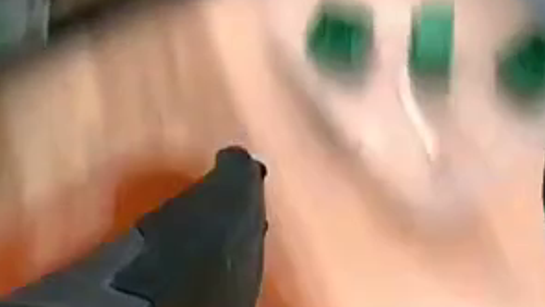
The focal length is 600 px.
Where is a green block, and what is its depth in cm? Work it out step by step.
Location: (342, 19)
Endpoints: (309, 27), (372, 43)
Span in pixels = sqrt((372 - 309)^2 + (43 - 27)^2) = 65 px
True span ≈ 3.9 cm
Distance = focal length * true span / span in pixels = 600 * 3.9 / 65 = 36.0 cm
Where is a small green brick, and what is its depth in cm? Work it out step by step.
Location: (433, 23)
Endpoints: (428, 80), (436, 1)
Span in pixels = sqrt((436 - 428)^2 + (80 - 1)^2) = 79 px
True span ≈ 4.8 cm
Distance = focal length * true span / span in pixels = 600 * 4.8 / 79 = 36.5 cm
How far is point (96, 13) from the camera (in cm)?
41.5
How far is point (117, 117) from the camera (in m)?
0.378
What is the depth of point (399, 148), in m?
0.339
